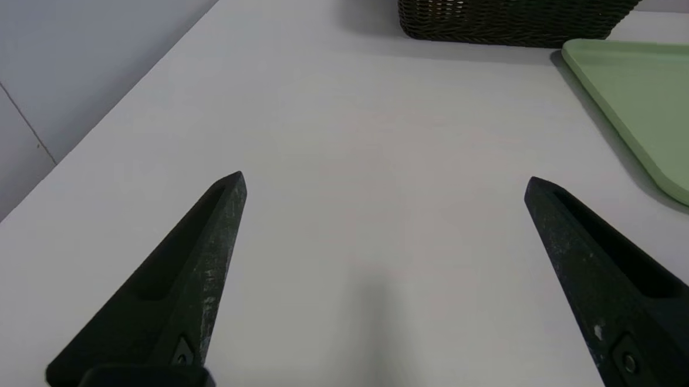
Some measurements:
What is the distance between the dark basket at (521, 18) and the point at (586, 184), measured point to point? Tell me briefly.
The distance is about 9.3 in.

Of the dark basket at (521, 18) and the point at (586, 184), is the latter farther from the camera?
No

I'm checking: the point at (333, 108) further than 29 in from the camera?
No

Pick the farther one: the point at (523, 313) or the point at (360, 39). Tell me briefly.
The point at (360, 39) is deeper.

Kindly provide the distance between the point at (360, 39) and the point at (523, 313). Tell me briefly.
My estimate is 13.9 in.

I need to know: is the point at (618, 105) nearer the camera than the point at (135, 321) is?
No

